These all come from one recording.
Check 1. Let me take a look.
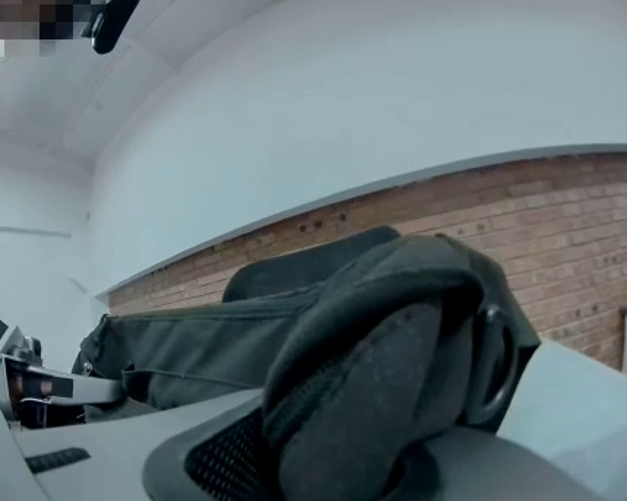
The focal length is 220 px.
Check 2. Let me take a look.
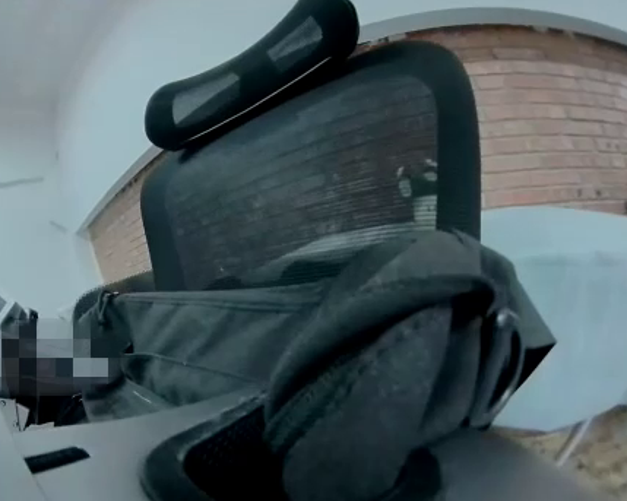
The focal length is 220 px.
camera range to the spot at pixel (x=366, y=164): 219 mm
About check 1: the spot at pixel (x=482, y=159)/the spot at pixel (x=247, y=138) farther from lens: the spot at pixel (x=247, y=138)
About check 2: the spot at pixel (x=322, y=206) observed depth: 236 mm
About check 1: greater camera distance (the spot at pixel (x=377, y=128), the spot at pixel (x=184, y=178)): the spot at pixel (x=184, y=178)
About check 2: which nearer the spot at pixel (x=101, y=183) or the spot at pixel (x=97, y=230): the spot at pixel (x=101, y=183)
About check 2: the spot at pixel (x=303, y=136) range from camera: 245 mm
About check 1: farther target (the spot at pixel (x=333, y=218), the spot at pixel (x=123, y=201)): the spot at pixel (x=123, y=201)
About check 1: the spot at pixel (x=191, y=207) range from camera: 1092 mm
